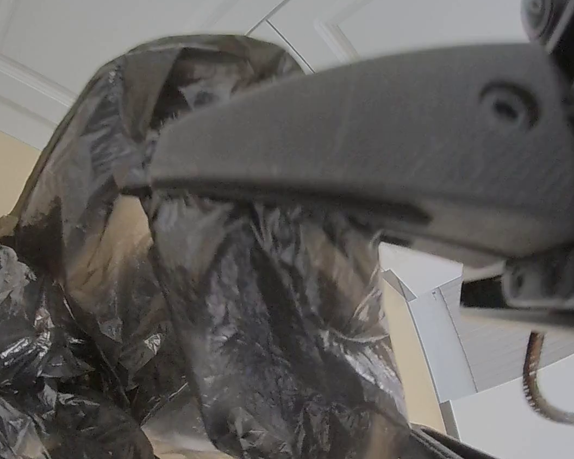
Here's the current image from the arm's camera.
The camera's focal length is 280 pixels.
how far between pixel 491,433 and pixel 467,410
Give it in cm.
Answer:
Somewhere around 23.1 cm.
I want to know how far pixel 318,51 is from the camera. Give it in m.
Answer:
About 0.436 m from the camera.
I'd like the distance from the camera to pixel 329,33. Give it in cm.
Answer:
Somewhere near 41.6 cm.
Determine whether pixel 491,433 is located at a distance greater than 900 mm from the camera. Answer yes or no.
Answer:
Yes
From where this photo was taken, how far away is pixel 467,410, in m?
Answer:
Approximately 1.488 m.
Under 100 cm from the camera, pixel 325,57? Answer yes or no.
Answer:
Yes
